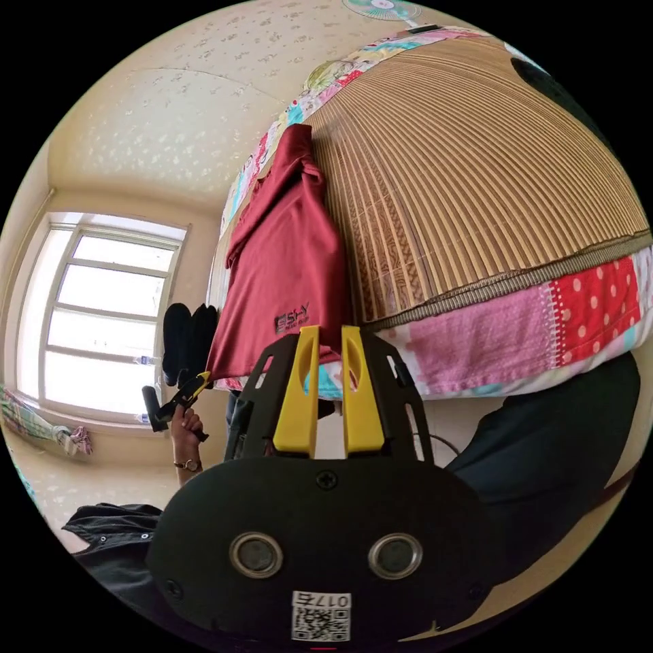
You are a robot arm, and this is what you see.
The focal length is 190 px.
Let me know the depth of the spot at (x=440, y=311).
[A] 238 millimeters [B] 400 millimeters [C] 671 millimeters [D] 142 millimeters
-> D
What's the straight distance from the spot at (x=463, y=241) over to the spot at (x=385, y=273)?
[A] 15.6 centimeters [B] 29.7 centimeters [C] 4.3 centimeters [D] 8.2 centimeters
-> D
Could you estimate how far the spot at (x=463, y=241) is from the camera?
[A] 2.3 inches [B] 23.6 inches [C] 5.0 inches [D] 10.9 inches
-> C
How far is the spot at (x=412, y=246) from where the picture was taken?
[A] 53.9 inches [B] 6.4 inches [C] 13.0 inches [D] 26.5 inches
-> B
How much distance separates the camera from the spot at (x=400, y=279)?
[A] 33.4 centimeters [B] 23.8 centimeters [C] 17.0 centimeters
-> C
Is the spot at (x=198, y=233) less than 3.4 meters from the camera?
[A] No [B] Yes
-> B
